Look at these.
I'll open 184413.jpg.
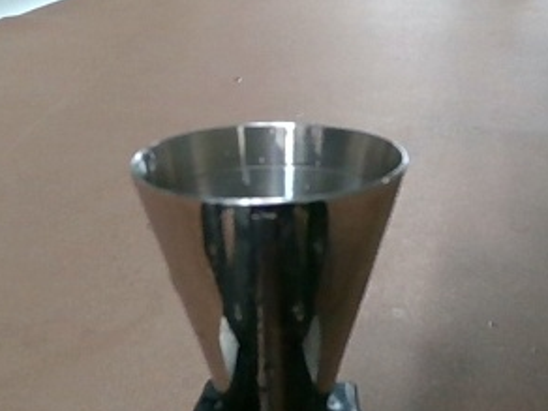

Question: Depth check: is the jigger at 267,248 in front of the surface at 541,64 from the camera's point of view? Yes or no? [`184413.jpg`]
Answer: Yes

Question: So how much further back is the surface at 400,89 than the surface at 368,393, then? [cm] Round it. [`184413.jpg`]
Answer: 30 centimetres

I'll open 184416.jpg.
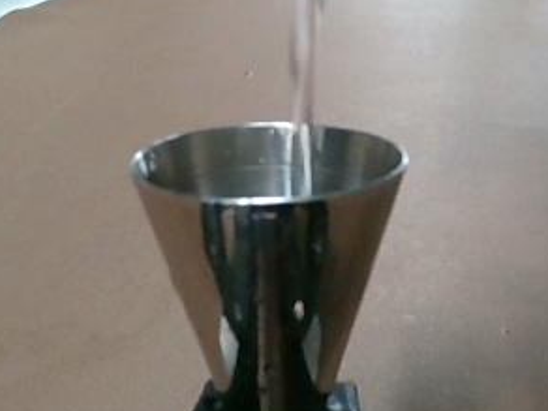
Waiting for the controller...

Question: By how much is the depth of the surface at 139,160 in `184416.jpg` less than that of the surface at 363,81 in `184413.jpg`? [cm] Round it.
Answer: 44 centimetres

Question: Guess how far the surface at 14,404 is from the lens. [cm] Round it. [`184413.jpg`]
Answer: 26 centimetres

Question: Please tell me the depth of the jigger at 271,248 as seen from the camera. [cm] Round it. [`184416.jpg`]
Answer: 10 centimetres

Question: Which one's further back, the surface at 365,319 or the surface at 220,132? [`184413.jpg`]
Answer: The surface at 365,319

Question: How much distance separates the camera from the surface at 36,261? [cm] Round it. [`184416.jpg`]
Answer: 34 centimetres

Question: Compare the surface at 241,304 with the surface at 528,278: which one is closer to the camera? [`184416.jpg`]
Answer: The surface at 241,304

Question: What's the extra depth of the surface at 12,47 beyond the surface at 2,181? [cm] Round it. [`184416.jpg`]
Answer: 25 centimetres

